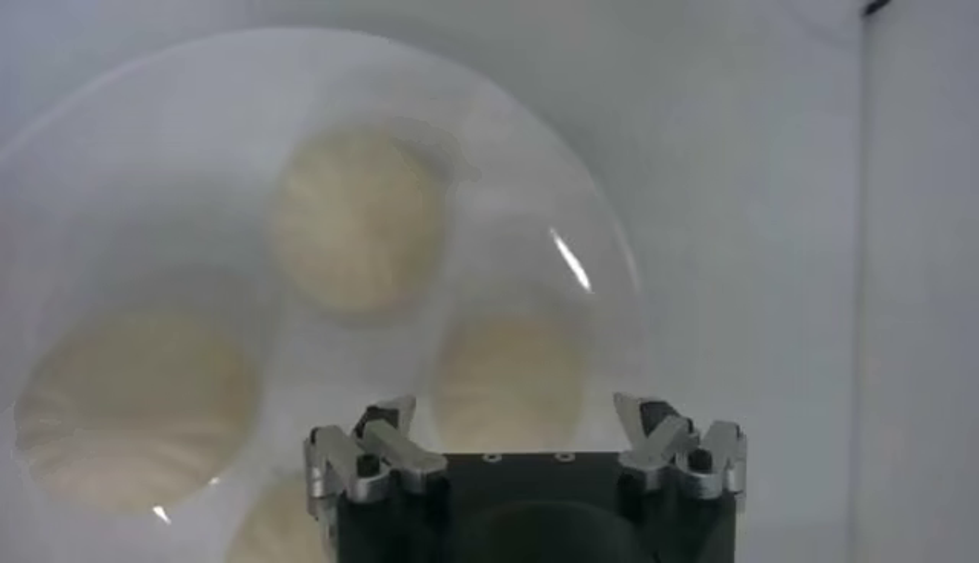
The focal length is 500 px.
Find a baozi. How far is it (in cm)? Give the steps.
Location: (510, 375)
Opposite edges: (437, 384), (584, 379)
Size in pixels = √((584 − 437)² + (384 − 379)²) = 147 px
Physical size ≈ 8.1 cm
Depth = focal length × physical size / size in pixels = 500 × 8.1 / 147 = 27.6 cm
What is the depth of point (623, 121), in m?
0.29
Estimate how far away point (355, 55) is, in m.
0.24
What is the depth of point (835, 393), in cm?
31.8
